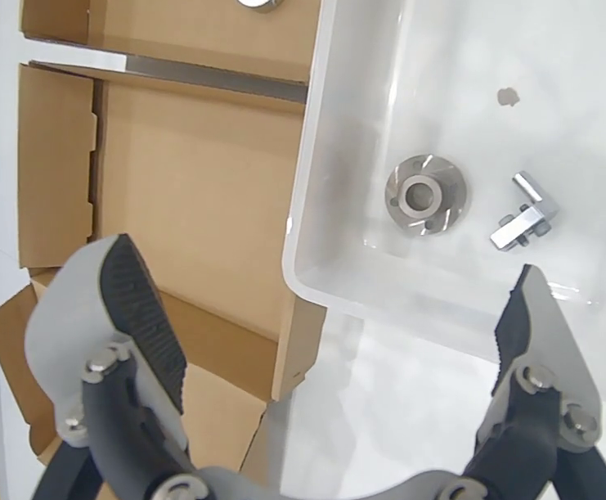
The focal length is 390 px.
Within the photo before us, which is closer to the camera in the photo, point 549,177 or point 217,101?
point 549,177

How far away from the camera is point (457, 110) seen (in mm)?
255

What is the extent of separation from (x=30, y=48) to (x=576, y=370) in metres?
0.449

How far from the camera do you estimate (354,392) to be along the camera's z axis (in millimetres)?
326

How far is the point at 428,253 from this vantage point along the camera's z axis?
10.95 inches

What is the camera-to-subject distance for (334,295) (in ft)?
0.731

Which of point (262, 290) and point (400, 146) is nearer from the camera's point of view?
point (400, 146)

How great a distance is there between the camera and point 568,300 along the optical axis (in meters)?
0.245

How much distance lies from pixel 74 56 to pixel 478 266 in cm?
35.5

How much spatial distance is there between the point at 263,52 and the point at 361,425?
0.315 m

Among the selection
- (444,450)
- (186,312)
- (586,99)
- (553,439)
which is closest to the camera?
(553,439)

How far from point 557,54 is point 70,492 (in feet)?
0.980

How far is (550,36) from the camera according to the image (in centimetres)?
22.6

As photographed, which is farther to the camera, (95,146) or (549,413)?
(95,146)

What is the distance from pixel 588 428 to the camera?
0.253 feet

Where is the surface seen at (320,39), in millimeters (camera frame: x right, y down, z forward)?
(9, -106, 196)

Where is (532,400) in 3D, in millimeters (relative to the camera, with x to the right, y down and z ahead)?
(47, 31, 78)

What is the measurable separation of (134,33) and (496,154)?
1.073 feet

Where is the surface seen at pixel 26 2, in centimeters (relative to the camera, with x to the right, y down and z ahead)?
(-24.8, -22.2, 33.3)

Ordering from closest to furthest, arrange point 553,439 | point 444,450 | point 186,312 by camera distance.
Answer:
point 553,439 → point 444,450 → point 186,312

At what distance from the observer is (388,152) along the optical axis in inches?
10.94

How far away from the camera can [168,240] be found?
14.88 inches

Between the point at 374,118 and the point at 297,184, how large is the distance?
0.305ft
